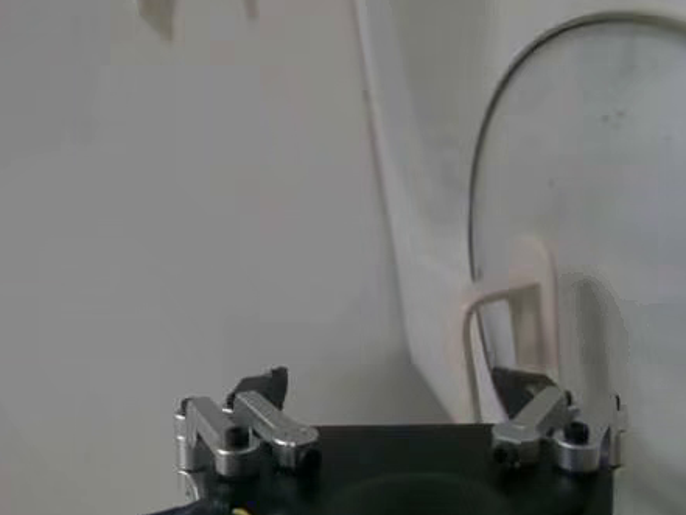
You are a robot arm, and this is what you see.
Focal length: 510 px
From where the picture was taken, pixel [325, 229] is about 66.2 centimetres away.
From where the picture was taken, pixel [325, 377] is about 69.5 centimetres away.
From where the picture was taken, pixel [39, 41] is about 57.4 centimetres away.
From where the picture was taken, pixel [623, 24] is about 19.9 centimetres away.
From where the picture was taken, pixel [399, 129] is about 53.1 centimetres away.
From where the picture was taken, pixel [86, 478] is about 66.4 centimetres away.
